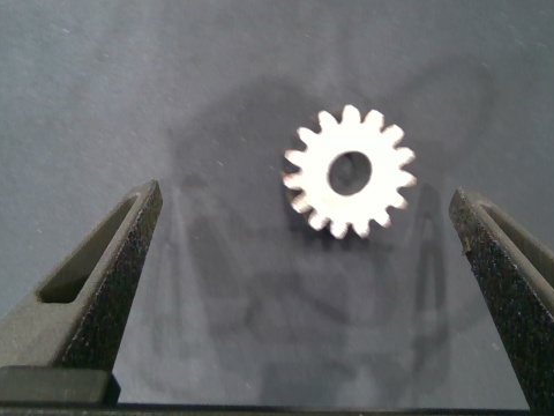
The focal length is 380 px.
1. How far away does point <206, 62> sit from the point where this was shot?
Looks like 14.1 cm.
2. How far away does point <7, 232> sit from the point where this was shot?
Looks like 14.9 cm.
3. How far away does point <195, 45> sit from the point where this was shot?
Looks like 13.9 cm.
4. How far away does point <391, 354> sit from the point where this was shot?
Looks like 16.9 cm.
